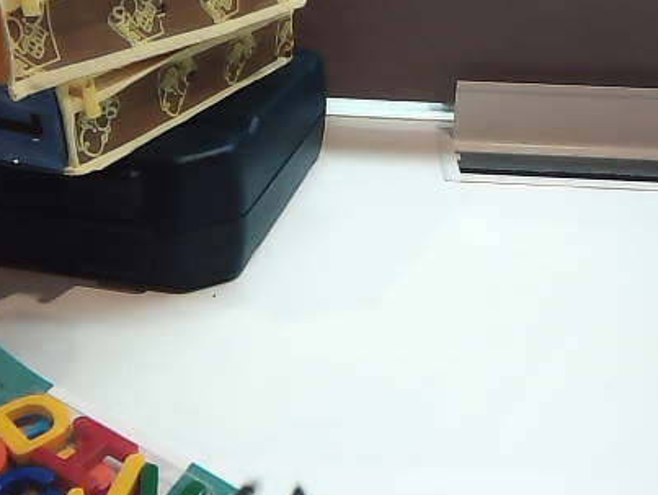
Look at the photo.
The spot at pixel (311, 36) has a depth from the camera of 697 mm.
The spot at pixel (637, 324) has a depth from the camera of 428 mm.
The spot at pixel (170, 102) has a depth from the camera of 443 mm.
